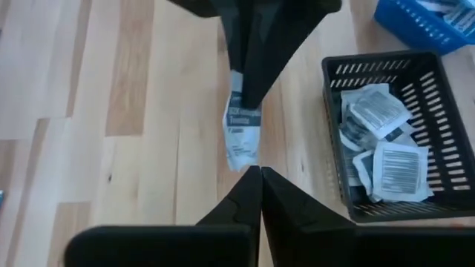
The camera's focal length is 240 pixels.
| forward gap from fingertips along the approach axis to the black basket @ (423, 111) | 5.5 in |
| sideways and up-down fingertip shift to the hanging packet @ (243, 133) | 0.3 in left; 0.4 in up |
| L/R offset from the fingertips to the black basket @ (423, 111) | 7.0 in right |
| the hanging packet @ (243, 133) along-axis offset from the jaw tips | 1.1 in |
